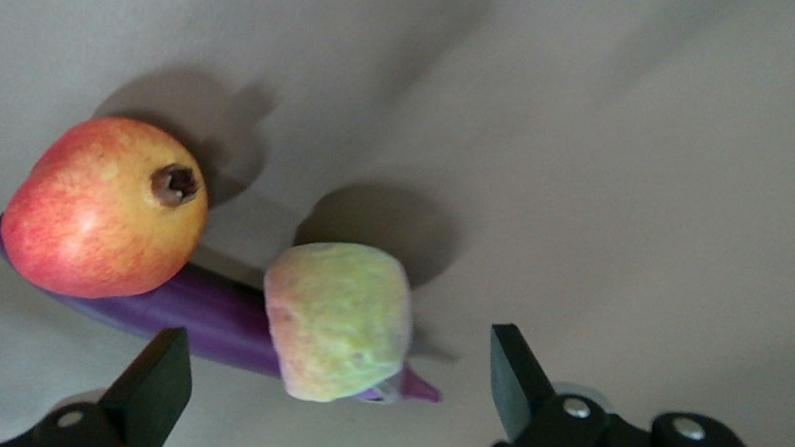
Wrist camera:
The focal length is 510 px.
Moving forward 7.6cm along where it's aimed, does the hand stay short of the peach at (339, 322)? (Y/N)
N
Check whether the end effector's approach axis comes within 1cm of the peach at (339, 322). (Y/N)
N
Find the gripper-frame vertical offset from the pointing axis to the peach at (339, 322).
down by 2.2cm
